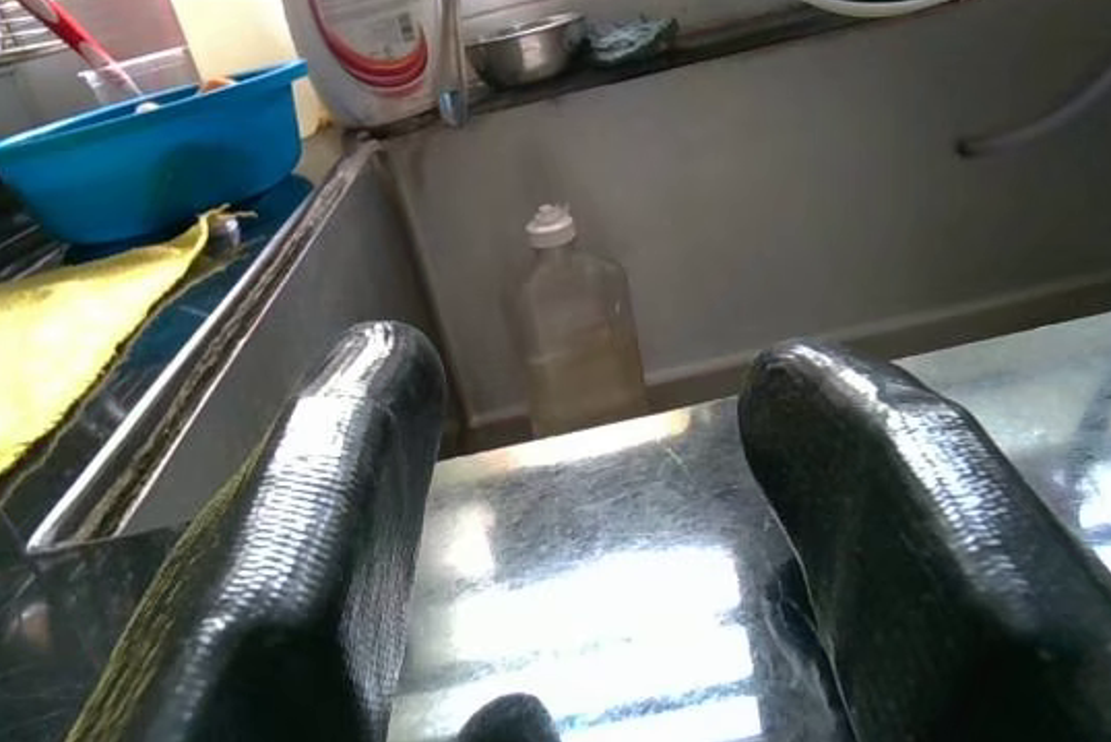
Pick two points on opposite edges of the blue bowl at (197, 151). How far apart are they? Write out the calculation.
Real size ≈ 13.3 cm
Edges: (24, 201), (296, 123)
Size in pixels = √((296 − 24)² + (201 − 123)²) = 283 px
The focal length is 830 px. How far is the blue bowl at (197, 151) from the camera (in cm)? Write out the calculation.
Distance from the camera = focal length × real size / size in pixels = 830 × 13.3 / 283 = 39.0 cm
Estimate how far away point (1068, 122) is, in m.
0.575
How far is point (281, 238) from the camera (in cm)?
34.7
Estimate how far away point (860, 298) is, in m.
0.624
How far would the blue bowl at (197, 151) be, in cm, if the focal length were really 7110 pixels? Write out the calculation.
Distance from the camera = focal length × real size / size in pixels = 7110 × 13.3 / 283 = 334.1 cm
